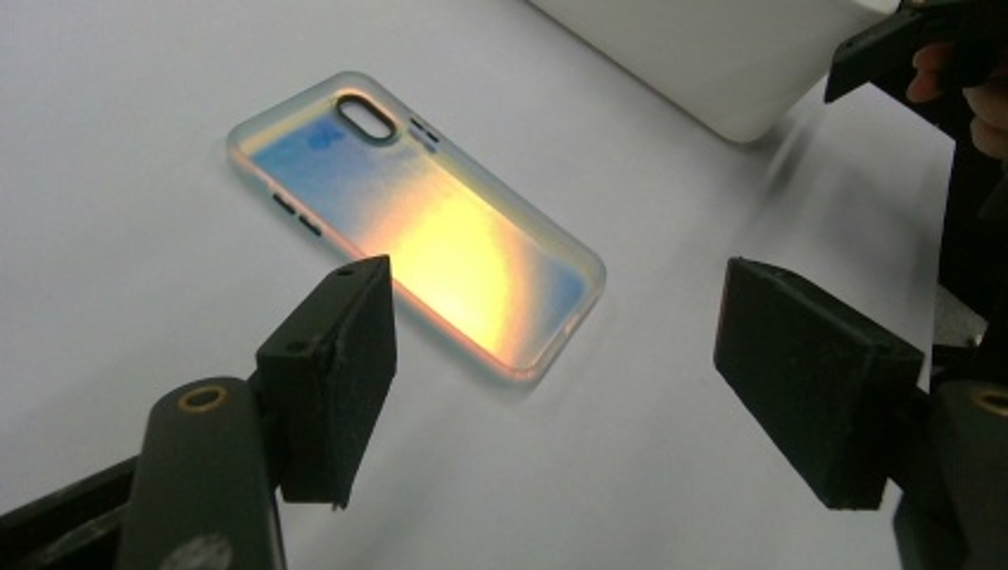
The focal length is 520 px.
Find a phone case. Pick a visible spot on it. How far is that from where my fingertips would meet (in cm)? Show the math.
Where the fingertips would meet: at (550, 294), depth ~ 11.2 cm
Phone case: at (383, 188), depth ~ 21.3 cm
Forward = object depth - fingertip depth = 21.3 - 11.2 = 10.1 cm
Right of the fingertips ~ -5.9 cm
Down from the fingertips ~ -4.2 cm
Total distance = sqrt(forward**2 + right**2 + down**2) = sqrt(10.1**2 + (-5.9)**2 + (-4.2)**2) = 12.4 cm
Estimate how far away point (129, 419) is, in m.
0.14
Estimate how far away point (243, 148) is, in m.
0.20
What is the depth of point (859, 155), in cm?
35.5
